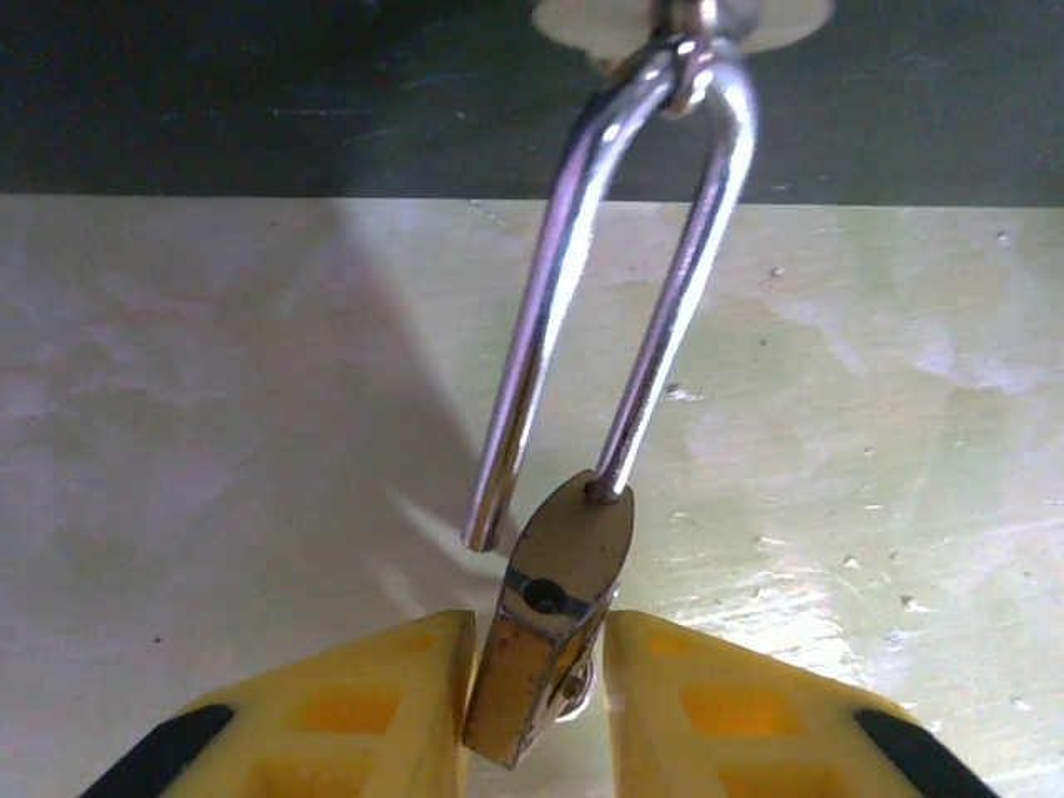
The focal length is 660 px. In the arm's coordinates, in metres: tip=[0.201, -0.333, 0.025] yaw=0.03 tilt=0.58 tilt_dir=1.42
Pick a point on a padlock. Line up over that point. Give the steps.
Padlock: at (557, 582)
Going straight down, the gripper lands at: (539, 602)
Offset right in the picture ≈ 0.000 m
Offset up in the picture ≈ 0.008 m
Picture right, in the arm's axes = (cos(yaw), sin(yaw)) = (cos(0.03), sin(0.03)) = (1.000, 0.030)
Picture up, in the arm's axes = (-sin(yaw), cos(yaw)) = (-0.030, 1.000)
Move = offset right × picture right + offset up × picture up = 0.000 × (1.000, 0.030) + 0.008 × (-0.030, 1.000) = (0.000, 0.008) m
New position = tip + move = (0.201, -0.333) + (0.000, 0.008) = (0.201, -0.325) m
Length of the move = √(0.000² + 0.008²) = 0.008 m
Lined up already (within 0.02 m)? 0.008 < 0.02, so yes
